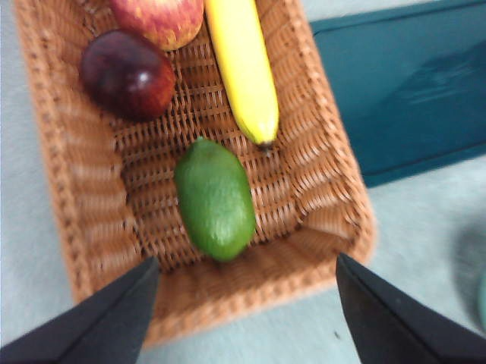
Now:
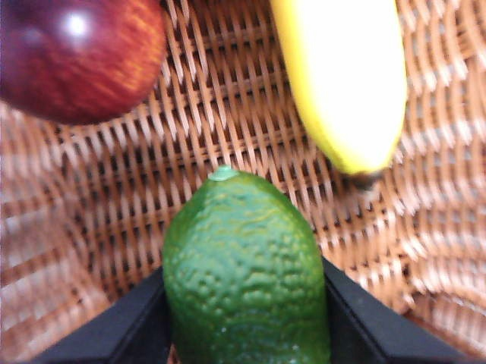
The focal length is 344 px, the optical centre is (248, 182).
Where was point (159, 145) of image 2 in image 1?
[166, 140]
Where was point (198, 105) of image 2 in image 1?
[186, 120]
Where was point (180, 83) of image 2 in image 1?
[177, 109]
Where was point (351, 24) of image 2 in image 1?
[255, 81]
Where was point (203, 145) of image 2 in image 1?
[189, 139]
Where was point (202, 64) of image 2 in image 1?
[188, 101]
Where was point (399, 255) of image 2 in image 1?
[292, 197]
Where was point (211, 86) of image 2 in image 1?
[193, 112]
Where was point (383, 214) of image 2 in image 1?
[282, 174]
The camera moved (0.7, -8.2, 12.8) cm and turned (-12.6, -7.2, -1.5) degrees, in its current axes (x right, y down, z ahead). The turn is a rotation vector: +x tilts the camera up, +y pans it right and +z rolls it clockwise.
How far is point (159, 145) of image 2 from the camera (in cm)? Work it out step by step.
Same point in image 1: (166, 140)
Lens distortion: small
With the camera's turn undone = (166, 140) rotated by (12.6, 7.2, 1.5) degrees = (210, 60)
Disparity in y = 60 − 145 = -85 px
Pixels from centre = 60 − 182 = -122 px
Depth = (focal length × move down − pixels from centre × move ahead) / disparity = (344 × (-8.2) − (-122) × 12.8) / (-85) = (-2820.8 − (-1561.6)) / (-85) = -1259.2 / (-85) = 14.8 cm
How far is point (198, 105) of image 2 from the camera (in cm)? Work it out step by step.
Same point in image 1: (186, 120)
Lens distortion: small
With the camera's turn undone = (186, 120) rotated by (12.6, 7.2, 1.5) degrees = (230, 38)
Disparity in y = 38 − 105 = -67 px
Pixels from centre = 38 − 182 = -144 px
Depth = (focal length × move down − pixels from centre × move ahead) / disparity = (344 × (-8.2) − (-144) × 12.8) / (-67) = (-2820.8 − (-1843.2)) / (-67) = -977.6 / (-67) = 14.6 cm
